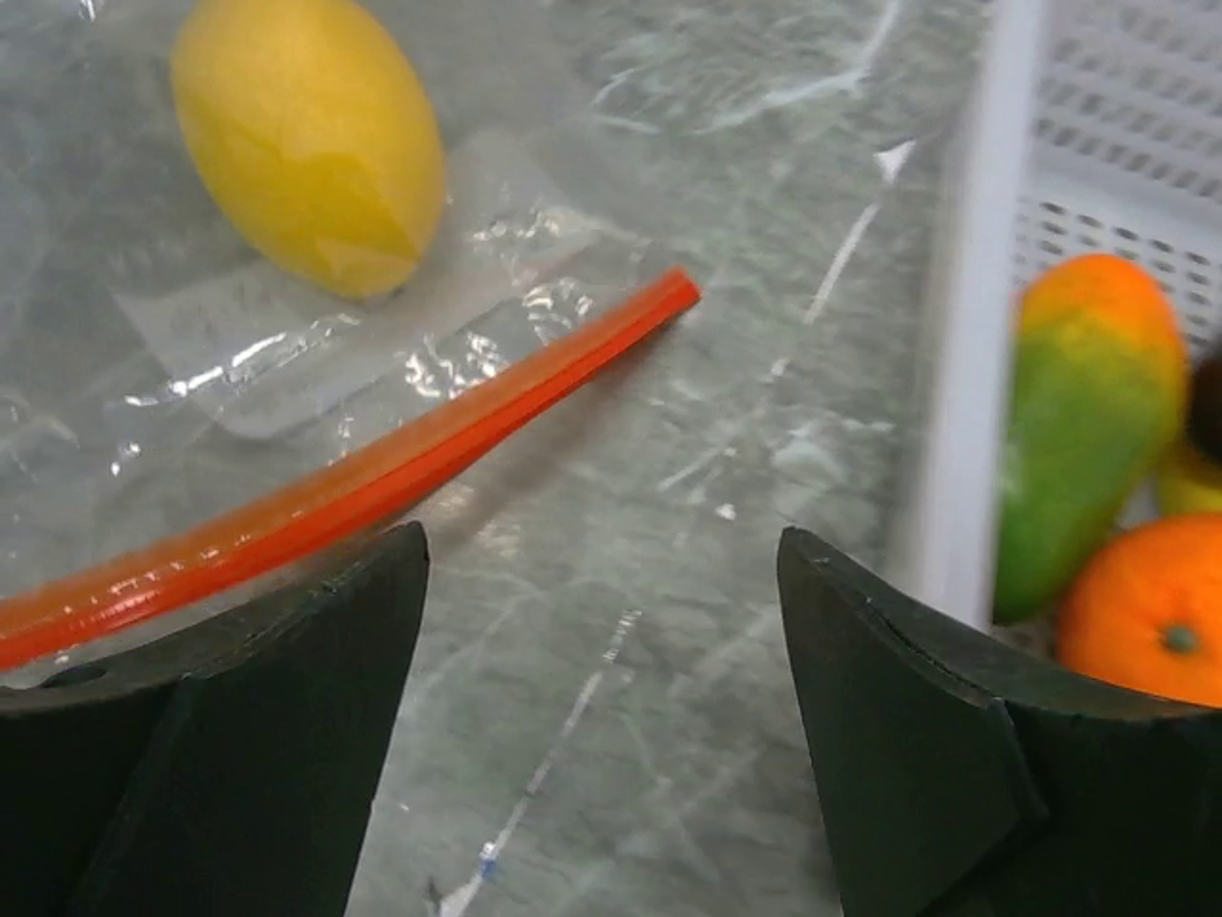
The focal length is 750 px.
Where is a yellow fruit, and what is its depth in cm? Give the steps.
Pixel: (308, 123)
Edge pixels: (188, 149), (442, 149)
Apparent size = 442 - 188 = 254 px
Real size ≈ 6.6 cm
Depth = focal length × real size / apparent size = 750 × 6.6 / 254 = 19.5 cm
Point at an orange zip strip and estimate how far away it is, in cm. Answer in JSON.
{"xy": [506, 402], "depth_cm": 22.0}
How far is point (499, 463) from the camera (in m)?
0.238
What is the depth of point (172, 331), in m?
0.233
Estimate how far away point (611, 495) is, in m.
0.241
